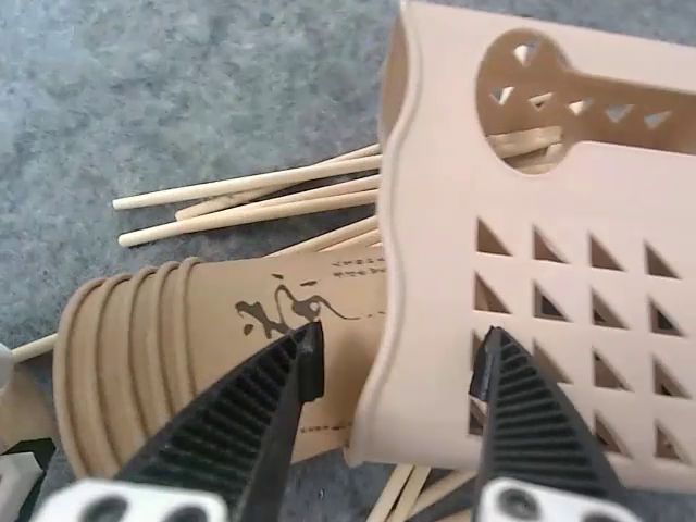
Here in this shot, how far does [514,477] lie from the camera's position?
0.080m

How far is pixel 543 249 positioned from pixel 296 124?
0.126m

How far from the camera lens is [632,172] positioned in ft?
0.559

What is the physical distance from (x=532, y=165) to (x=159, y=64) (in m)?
0.177

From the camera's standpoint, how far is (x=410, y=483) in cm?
18.6

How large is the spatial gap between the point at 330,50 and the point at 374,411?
6.93 inches

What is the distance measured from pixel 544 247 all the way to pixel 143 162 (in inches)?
6.69

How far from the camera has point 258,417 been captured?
9.8cm

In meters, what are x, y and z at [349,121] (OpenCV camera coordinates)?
(-0.005, -0.066, 0.228)

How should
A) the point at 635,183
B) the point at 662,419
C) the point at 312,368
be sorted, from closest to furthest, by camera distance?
the point at 312,368 → the point at 662,419 → the point at 635,183

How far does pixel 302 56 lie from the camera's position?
0.236m

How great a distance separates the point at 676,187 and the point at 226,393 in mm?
163

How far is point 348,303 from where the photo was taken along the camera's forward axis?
0.548 ft

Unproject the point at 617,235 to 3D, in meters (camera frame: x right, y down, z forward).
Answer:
(0.085, -0.009, 0.163)

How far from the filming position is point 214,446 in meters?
0.088

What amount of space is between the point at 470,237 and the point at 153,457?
108 mm

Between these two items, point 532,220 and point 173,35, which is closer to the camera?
point 532,220

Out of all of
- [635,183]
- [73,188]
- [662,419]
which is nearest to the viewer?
[662,419]

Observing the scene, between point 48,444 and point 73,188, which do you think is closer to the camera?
point 48,444

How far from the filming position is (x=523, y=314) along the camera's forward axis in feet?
0.494

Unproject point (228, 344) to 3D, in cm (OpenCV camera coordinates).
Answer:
(-4.3, 2.7, 16.0)

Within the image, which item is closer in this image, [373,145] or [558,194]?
[558,194]

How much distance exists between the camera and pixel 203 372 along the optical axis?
6.19 inches
